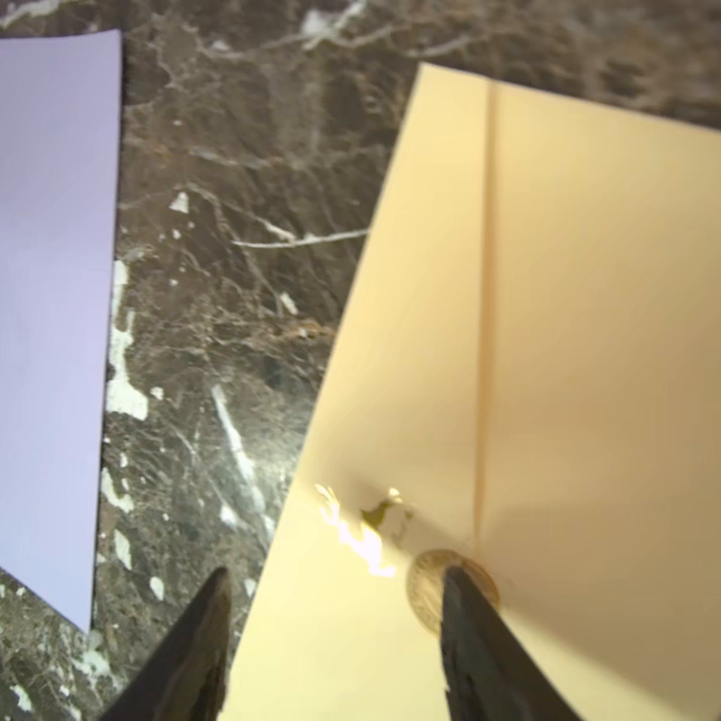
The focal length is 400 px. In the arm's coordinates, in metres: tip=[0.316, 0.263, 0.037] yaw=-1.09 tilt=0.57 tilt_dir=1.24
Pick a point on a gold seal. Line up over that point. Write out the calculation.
Gold seal: pixel (425, 586)
Where the gripper would land: (367, 546)
Error right in the picture ≈ 0.016 m
Error up in the picture ≈ -0.007 m
Picture right, in the arm's axes = (cos(yaw), sin(yaw)) = (cos(-1.09), sin(-1.09)) = (0.462, -0.887)
Picture up, in the arm's axes = (-sin(yaw), cos(yaw)) = (0.887, 0.462)
Move = error right × picture right + error up × picture up = 0.016 × (0.462, -0.887) + (-0.007) × (0.887, 0.462) = (0.001, -0.017) m
New position = tip + move = (0.316, 0.263) + (0.001, -0.017) = (0.317, 0.246) m
Distance to move = √(0.001² + (-0.017)²) = 0.017 m
Already lined up (within 0.02 m)? 0.017 < 0.02, so yes
